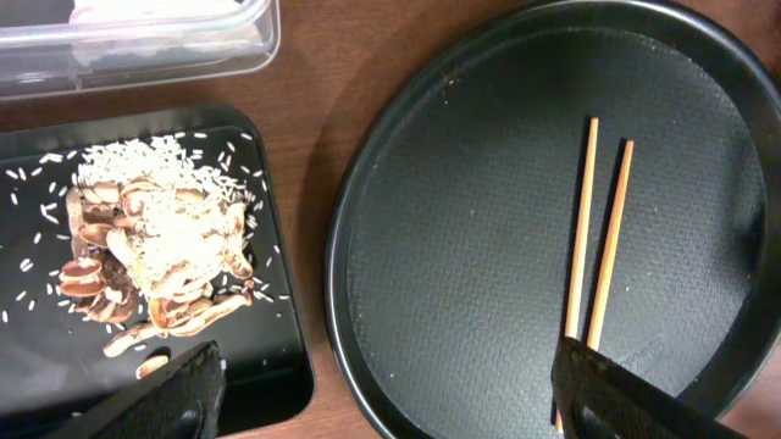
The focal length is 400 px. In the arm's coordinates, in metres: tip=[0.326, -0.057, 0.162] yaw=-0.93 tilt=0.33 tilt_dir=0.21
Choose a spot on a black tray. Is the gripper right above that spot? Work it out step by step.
Black tray: at (57, 373)
Where the gripper would land: (352, 233)
Gap right in the picture ≈ -0.185 m
Gap up in the picture ≈ -0.088 m
Picture right, in the arm's axes = (cos(yaw), sin(yaw)) = (cos(-0.93), sin(-0.93)) = (0.598, -0.802)
Picture up, in the arm's axes = (-sin(yaw), cos(yaw)) = (0.802, 0.598)
Move = gap right × picture right + gap up × picture up = -0.185 × (0.598, -0.802) + (-0.088) × (0.802, 0.598) = (-0.181, 0.096) m
Target = tip + move = (0.326, -0.057) + (-0.181, 0.096) = (0.145, 0.039) m
Length of the move = √((-0.181)² + 0.096²) = 0.205 m
Lined up (within 0.02 m)? 0.205 ≥ 0.02, so no
